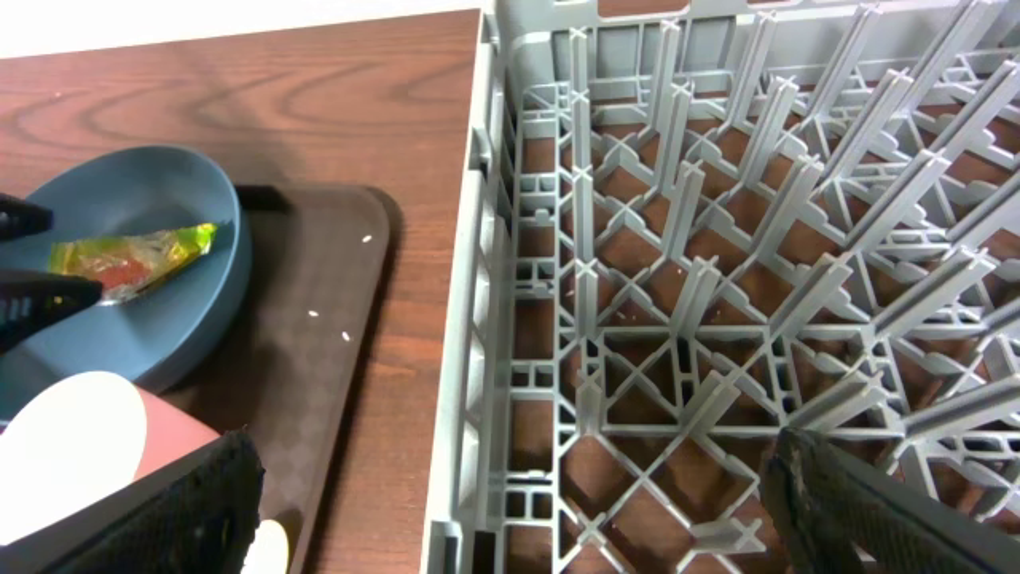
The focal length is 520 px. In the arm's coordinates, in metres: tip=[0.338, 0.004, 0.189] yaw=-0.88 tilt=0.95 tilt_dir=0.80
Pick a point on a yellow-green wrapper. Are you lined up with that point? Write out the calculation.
Yellow-green wrapper: pixel (129, 262)
Spot straight below the gripper: (562, 539)
Gap right in the picture ≈ -0.291 m
Gap up in the picture ≈ 0.172 m
Picture right, in the arm's axes = (cos(yaw), sin(yaw)) = (cos(-0.88), sin(-0.88)) = (0.637, -0.771)
Picture up, in the arm's axes = (-sin(yaw), cos(yaw)) = (0.771, 0.637)
Move = gap right × picture right + gap up × picture up = -0.291 × (0.637, -0.771) + 0.172 × (0.771, 0.637) = (-0.053, 0.334) m
Goal = tip + move = (0.338, 0.004) + (-0.053, 0.334) = (0.285, 0.338) m
Length of the move = √((-0.053)² + 0.334²) = 0.338 m
Lined up (within 0.02 m)? 0.338 ≥ 0.02, so no
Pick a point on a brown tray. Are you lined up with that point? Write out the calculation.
Brown tray: pixel (271, 383)
Spot straight below the gripper: (562, 539)
Gap right in the picture ≈ -0.180 m
Gap up in the picture ≈ 0.089 m
Picture right, in the arm's axes = (cos(yaw), sin(yaw)) = (cos(-0.88), sin(-0.88)) = (0.637, -0.771)
Picture up, in the arm's axes = (-sin(yaw), cos(yaw)) = (0.771, 0.637)
Move = gap right × picture right + gap up × picture up = -0.180 × (0.637, -0.771) + 0.089 × (0.771, 0.637) = (-0.046, 0.195) m
Goal = tip + move = (0.338, 0.004) + (-0.046, 0.195) = (0.292, 0.199) m
Length of the move = √((-0.046)² + 0.195²) = 0.200 m
Lined up (within 0.02 m)? 0.200 ≥ 0.02, so no
